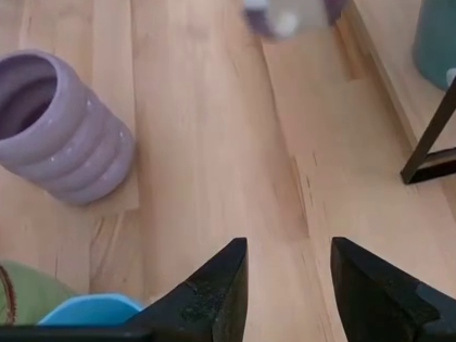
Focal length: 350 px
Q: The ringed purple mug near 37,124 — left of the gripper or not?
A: yes
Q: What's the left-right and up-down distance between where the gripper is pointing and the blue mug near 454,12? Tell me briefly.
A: Move the gripper 10.7 centimeters to the right and 8.2 centimeters up.
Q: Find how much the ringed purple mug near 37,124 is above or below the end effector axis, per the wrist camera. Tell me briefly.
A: Go 1.6 centimeters up.
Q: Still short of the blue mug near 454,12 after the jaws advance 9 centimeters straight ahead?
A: yes
